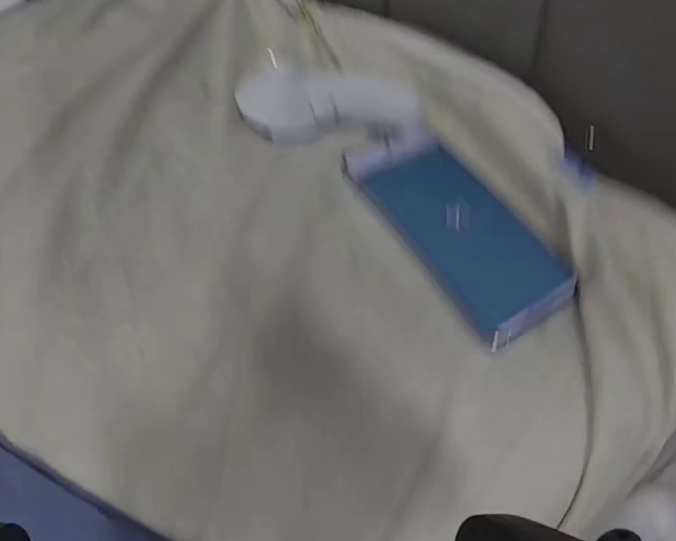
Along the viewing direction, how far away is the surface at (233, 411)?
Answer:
I'd estimate 7.8 in.
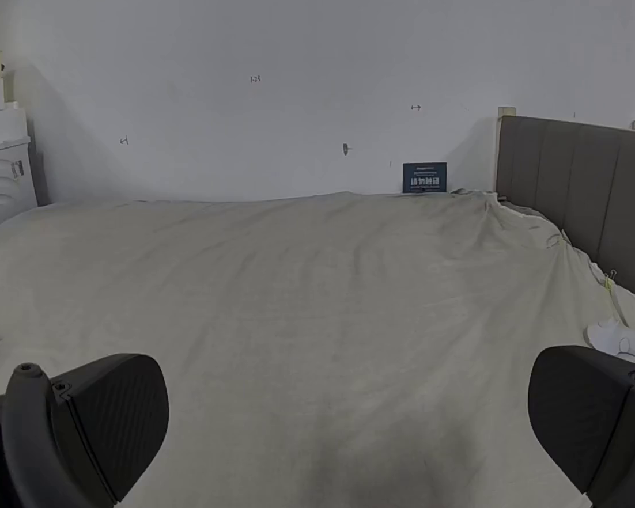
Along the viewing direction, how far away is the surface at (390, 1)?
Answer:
I'd estimate 36.4 in.
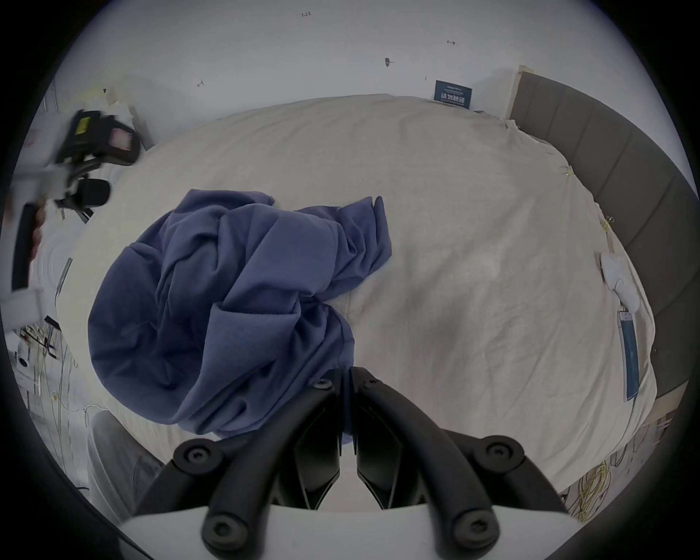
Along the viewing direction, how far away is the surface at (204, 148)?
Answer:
I'd estimate 16.4 in.
